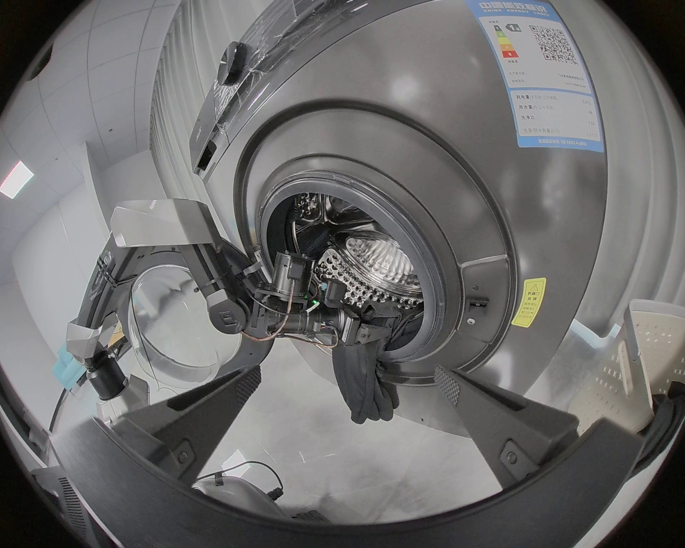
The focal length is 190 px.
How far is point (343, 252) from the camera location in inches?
24.63

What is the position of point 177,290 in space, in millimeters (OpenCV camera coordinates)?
(-353, 37, 311)

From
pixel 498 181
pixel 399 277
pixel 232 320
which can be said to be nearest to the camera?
pixel 498 181

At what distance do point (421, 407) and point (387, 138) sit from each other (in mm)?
474

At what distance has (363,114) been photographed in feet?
0.386

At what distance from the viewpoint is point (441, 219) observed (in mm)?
139

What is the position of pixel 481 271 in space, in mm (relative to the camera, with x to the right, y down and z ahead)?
(120, -2, 138)

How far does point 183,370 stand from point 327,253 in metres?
0.565

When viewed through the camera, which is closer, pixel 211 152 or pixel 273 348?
pixel 211 152

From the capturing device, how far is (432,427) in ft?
1.238

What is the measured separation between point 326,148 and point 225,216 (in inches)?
12.57

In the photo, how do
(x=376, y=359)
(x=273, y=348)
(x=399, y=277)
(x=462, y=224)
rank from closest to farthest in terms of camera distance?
(x=462, y=224)
(x=376, y=359)
(x=399, y=277)
(x=273, y=348)

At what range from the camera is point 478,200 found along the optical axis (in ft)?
0.361

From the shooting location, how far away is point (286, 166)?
19.9cm

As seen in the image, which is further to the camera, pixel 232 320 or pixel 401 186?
pixel 232 320

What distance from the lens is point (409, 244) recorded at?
6.50 inches

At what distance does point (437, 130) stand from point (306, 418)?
75.0 centimetres

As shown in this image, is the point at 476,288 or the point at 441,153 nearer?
the point at 441,153

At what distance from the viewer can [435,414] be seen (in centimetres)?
32.2

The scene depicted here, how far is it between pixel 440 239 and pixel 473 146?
0.080 m

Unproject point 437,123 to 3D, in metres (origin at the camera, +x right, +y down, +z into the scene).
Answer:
(0.063, -0.100, 0.094)

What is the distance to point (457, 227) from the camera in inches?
5.23

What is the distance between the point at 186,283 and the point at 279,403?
559 mm
